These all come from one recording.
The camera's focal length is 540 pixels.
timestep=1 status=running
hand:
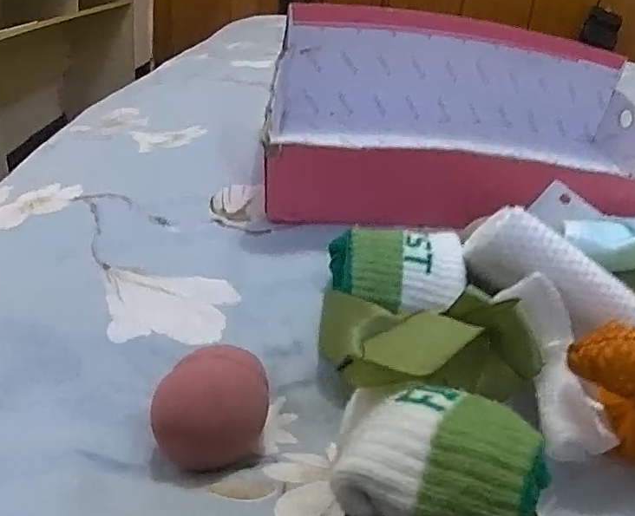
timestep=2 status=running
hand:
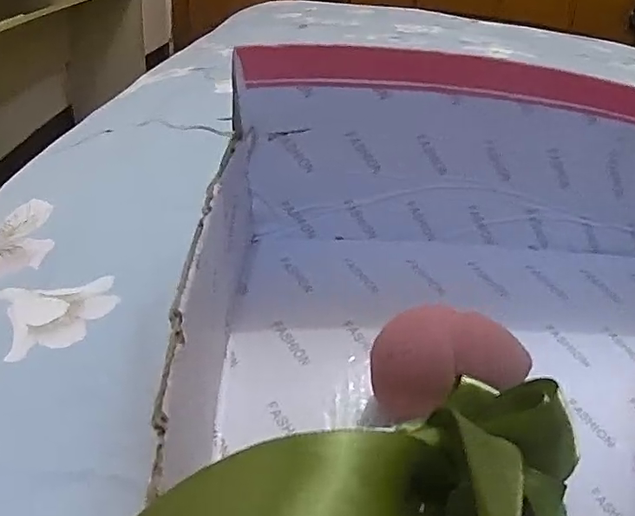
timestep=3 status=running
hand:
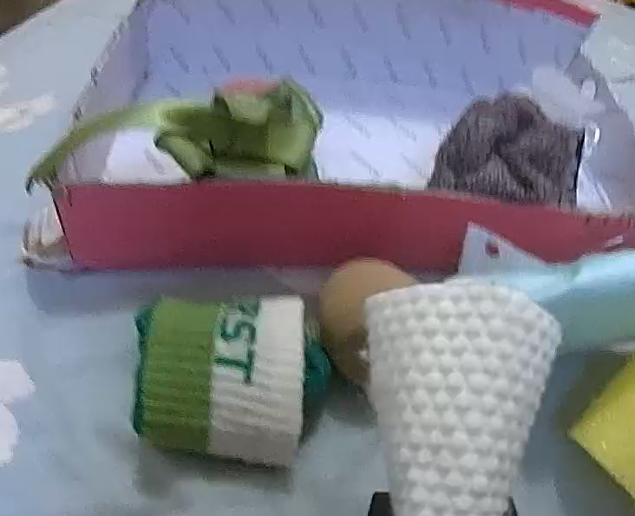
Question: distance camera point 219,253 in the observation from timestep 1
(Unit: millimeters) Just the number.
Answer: 263

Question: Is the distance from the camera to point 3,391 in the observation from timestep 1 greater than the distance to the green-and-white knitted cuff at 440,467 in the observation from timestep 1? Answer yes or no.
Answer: Yes

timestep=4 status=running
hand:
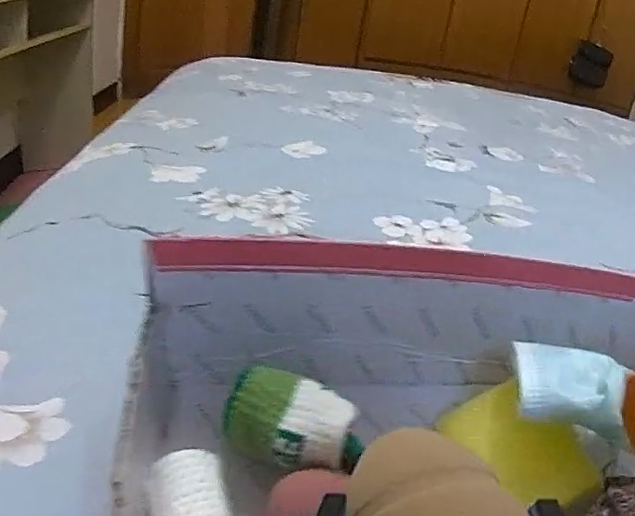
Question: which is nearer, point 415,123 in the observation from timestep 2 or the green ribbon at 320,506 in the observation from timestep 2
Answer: green ribbon at 320,506 in the observation from timestep 2

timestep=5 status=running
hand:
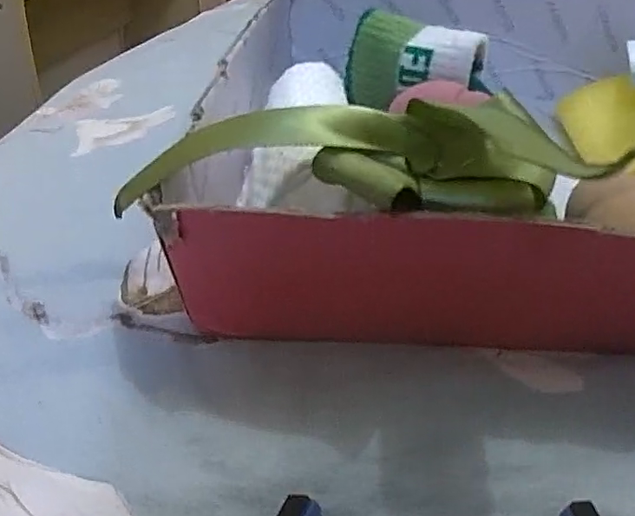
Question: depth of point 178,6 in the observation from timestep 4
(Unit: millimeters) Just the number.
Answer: 2893

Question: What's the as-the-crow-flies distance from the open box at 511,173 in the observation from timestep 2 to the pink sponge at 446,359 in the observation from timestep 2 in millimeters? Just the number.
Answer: 98

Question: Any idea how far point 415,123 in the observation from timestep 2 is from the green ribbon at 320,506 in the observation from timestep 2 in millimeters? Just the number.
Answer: 145

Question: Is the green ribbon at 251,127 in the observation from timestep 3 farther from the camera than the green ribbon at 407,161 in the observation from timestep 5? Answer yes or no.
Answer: Yes

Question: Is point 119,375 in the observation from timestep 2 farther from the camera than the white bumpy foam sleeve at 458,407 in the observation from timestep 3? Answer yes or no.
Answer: Yes

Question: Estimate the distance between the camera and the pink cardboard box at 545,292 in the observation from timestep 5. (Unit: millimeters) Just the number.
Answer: 120

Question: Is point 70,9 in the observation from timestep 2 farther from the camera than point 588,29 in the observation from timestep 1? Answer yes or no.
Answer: No

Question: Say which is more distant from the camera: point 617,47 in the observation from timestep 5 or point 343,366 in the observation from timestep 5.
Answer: point 617,47 in the observation from timestep 5

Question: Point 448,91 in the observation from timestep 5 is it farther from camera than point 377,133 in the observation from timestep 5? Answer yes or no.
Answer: Yes

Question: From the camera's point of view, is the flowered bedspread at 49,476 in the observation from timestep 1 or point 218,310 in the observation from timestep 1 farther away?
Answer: point 218,310 in the observation from timestep 1

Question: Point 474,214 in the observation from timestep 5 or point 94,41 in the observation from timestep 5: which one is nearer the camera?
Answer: point 474,214 in the observation from timestep 5

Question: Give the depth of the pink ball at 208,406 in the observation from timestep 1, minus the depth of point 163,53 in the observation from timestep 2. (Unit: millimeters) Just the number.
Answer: -2968

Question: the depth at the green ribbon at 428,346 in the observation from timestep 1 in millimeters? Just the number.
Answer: 170

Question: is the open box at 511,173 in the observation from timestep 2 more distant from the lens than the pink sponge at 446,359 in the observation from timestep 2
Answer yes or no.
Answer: Yes

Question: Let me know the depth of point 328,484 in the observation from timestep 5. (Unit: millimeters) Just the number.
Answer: 113

